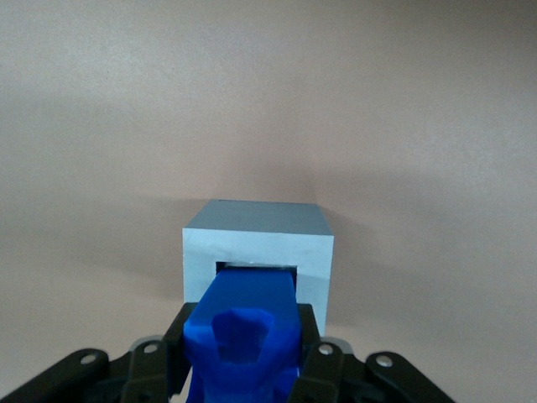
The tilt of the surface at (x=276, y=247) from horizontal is 1 deg.
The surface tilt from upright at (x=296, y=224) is 1 deg.
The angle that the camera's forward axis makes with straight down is 12 deg.
